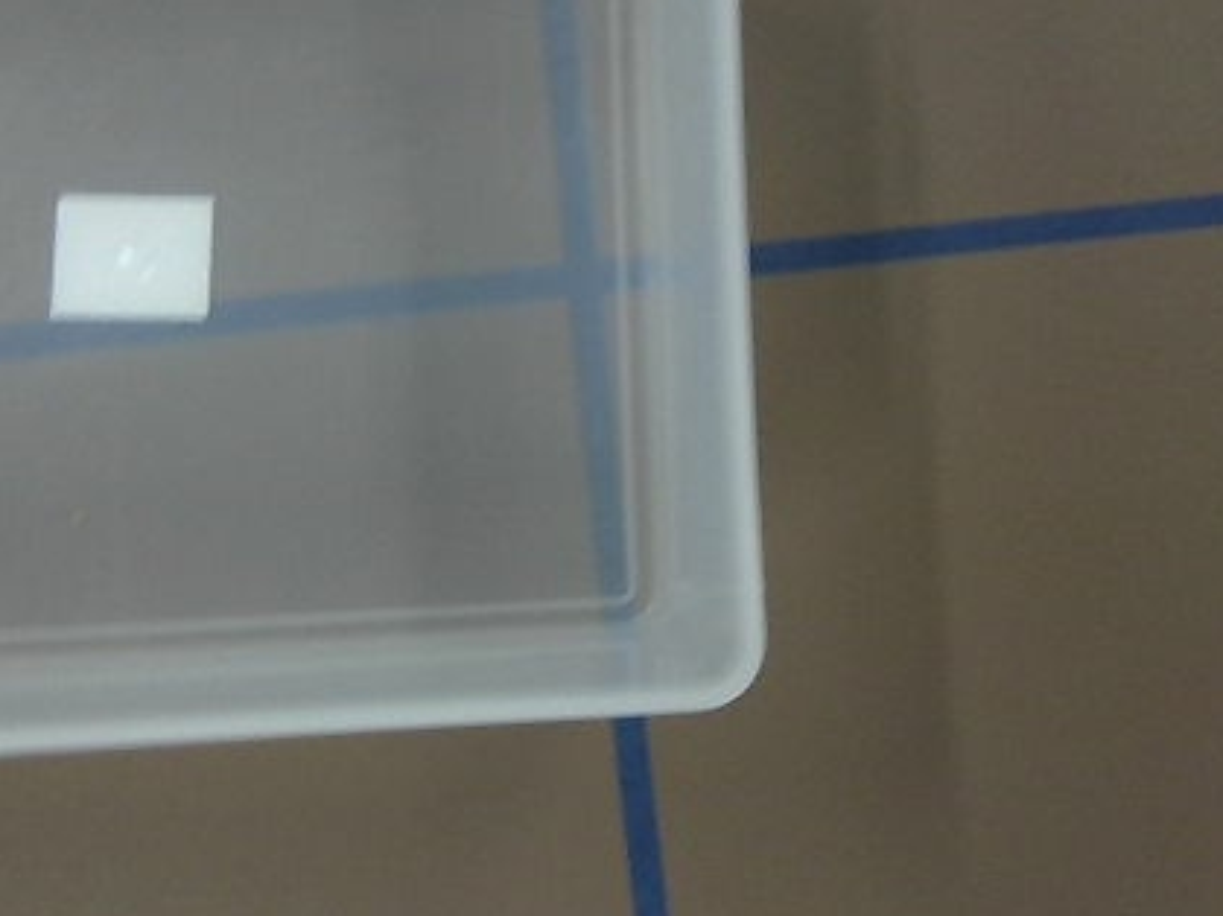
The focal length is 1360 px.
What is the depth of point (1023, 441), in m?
0.414
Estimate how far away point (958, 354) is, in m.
0.415
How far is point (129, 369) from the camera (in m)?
0.398
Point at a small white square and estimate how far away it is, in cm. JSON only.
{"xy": [129, 255], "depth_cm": 40.2}
